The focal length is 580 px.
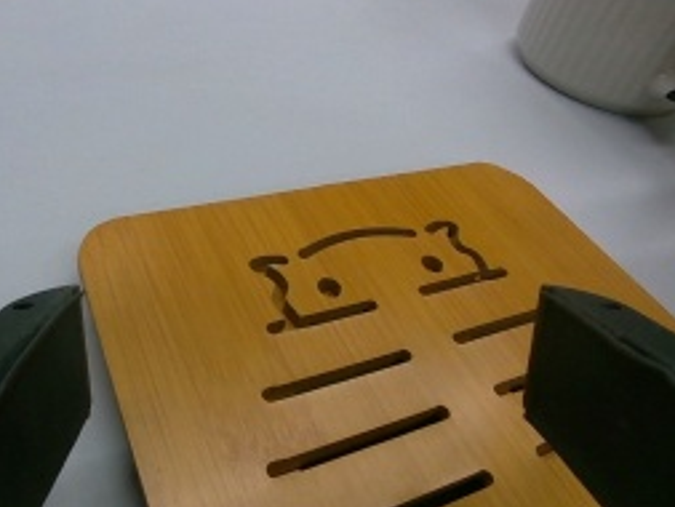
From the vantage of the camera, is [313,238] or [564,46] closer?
[313,238]

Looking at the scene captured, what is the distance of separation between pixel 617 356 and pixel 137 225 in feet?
0.376

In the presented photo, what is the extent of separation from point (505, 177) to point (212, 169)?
0.323 feet

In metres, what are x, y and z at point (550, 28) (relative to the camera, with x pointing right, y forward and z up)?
(0.091, 0.269, 0.098)

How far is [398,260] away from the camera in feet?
0.535

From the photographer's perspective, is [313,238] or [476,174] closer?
[313,238]

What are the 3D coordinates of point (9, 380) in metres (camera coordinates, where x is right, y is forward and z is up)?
(-0.039, 0.064, -0.015)

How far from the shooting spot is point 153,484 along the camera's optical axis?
0.104m

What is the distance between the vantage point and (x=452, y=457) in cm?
12.4

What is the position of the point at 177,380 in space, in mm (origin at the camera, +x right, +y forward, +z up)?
(-34, 120, -27)

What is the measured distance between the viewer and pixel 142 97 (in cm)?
20.4

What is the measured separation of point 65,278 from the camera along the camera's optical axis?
14.0cm

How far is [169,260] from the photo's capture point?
0.467 ft

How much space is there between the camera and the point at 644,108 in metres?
0.271

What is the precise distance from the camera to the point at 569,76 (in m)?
0.270

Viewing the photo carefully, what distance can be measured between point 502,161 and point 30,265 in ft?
0.556

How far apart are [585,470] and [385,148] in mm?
149

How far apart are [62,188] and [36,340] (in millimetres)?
104

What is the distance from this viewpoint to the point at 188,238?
0.149 metres

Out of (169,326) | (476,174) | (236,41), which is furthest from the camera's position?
(236,41)

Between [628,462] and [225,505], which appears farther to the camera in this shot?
[225,505]

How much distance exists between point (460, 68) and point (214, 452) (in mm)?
222

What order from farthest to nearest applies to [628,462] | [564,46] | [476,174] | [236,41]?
[564,46] → [236,41] → [476,174] → [628,462]
